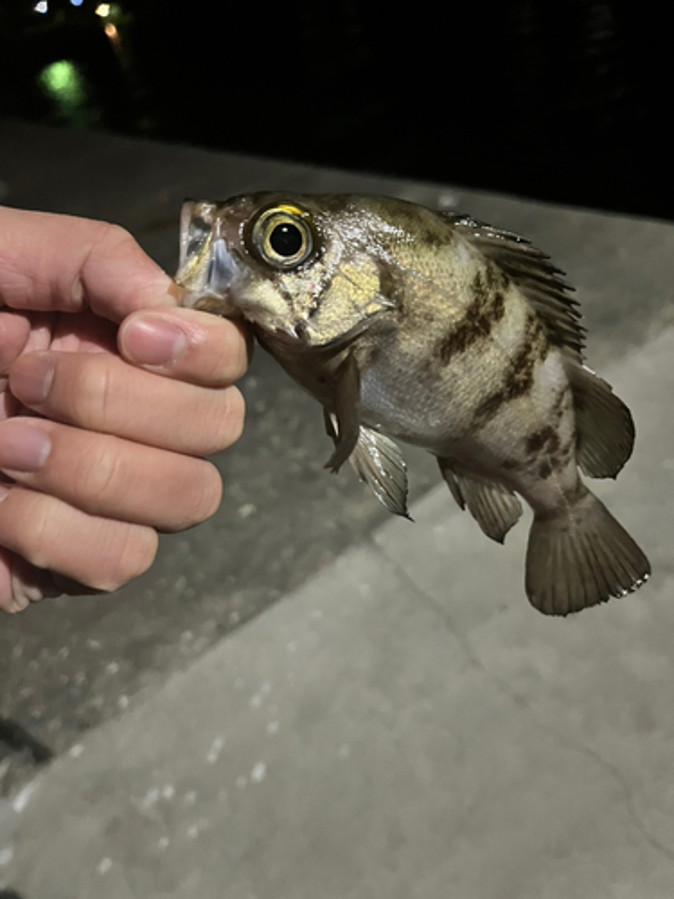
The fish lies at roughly 18.2 cm from the camera.
